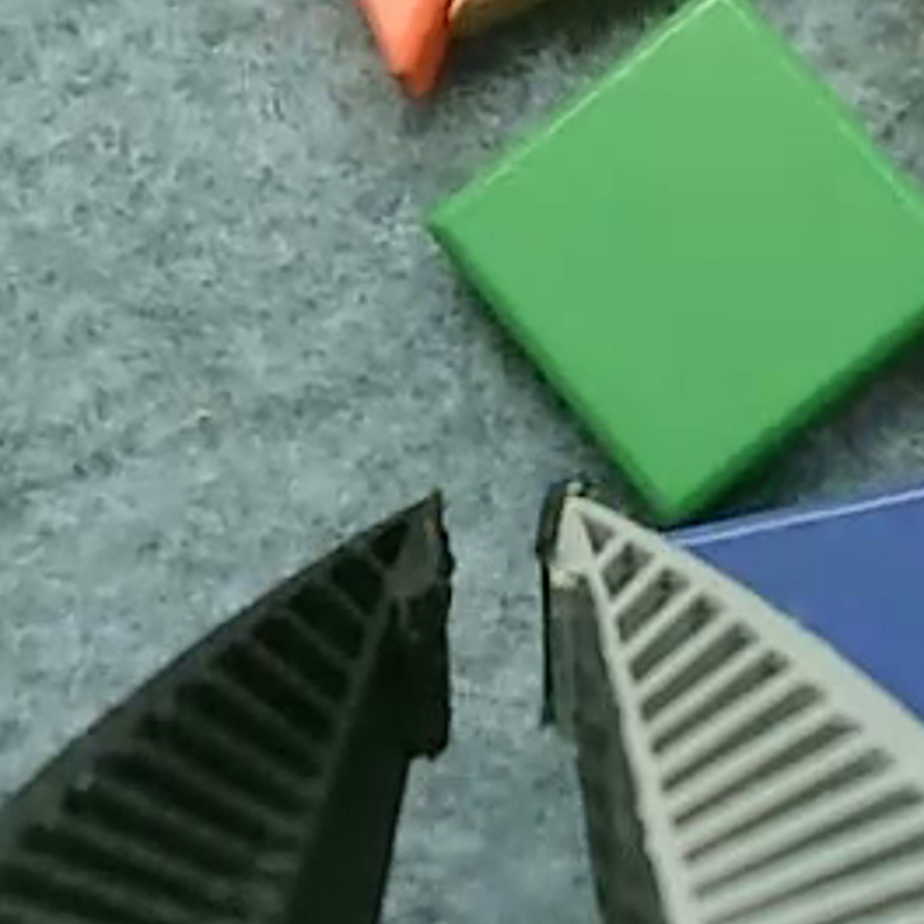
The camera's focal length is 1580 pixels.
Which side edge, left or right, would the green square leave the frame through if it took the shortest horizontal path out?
Right

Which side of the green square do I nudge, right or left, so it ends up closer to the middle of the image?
Right

